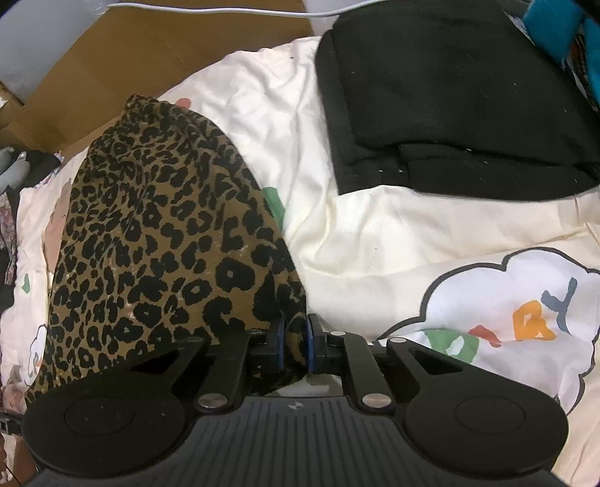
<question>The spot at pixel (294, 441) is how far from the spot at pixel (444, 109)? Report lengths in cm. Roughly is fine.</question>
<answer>Looks like 23cm.</answer>
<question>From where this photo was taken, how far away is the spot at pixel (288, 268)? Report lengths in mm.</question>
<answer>Close to 178mm.</answer>
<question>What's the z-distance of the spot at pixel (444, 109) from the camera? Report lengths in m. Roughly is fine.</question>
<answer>That's 0.18m.</answer>
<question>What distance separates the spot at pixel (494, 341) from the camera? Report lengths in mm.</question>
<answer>Somewhere near 127mm.</answer>
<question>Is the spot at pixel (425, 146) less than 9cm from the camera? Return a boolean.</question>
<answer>False</answer>
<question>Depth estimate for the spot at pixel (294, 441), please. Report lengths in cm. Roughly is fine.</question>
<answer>That's 5cm.</answer>
